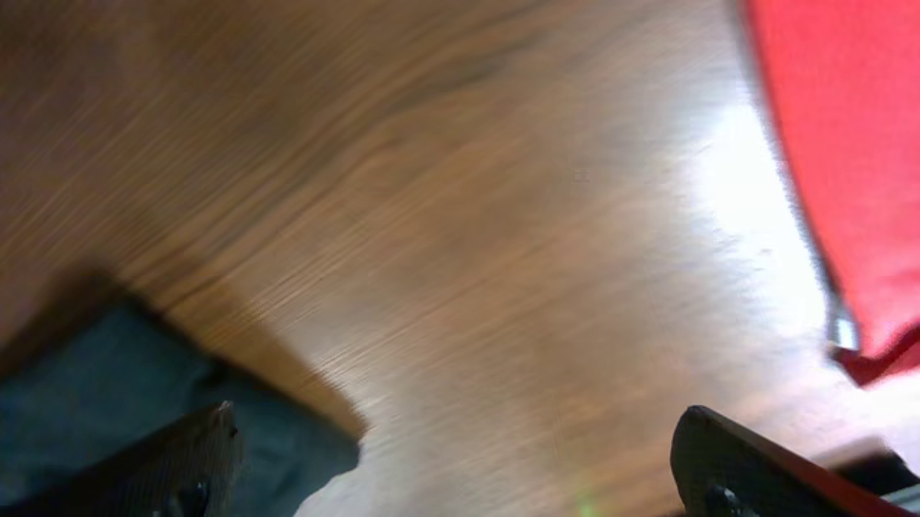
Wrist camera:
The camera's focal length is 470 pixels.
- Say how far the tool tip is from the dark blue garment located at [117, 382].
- ~23.8 centimeters
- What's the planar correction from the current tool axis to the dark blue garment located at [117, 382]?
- left: 18.2 centimeters; down: 9.3 centimeters
